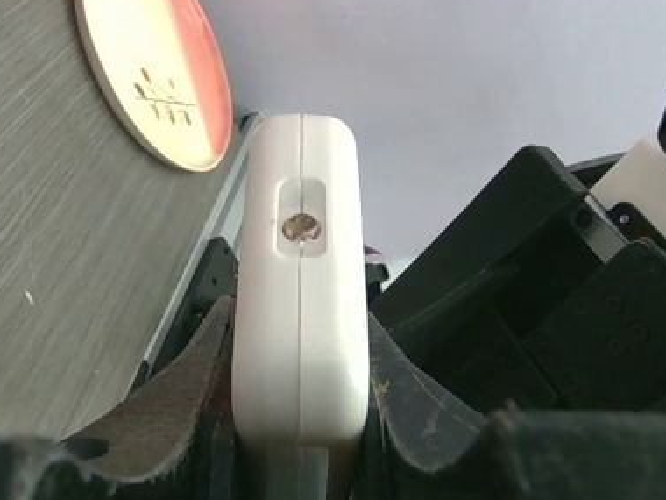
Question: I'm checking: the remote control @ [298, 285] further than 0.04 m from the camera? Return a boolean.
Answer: true

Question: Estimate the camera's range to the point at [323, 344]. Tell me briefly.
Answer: About 0.083 m from the camera.

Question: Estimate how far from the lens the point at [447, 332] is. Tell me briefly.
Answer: Maybe 0.223 m.

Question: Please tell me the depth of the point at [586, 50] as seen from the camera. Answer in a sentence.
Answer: The depth is 0.671 m.

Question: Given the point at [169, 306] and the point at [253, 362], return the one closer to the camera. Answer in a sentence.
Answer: The point at [253, 362] is closer to the camera.

